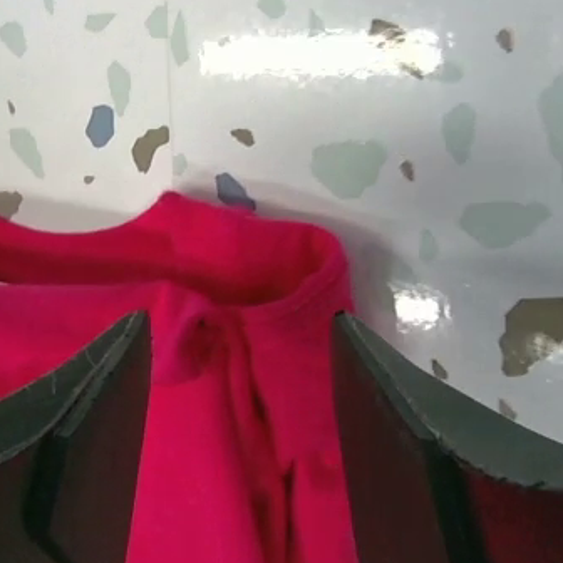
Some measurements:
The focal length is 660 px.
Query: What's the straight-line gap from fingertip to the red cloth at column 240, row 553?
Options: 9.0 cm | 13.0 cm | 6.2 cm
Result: 9.0 cm
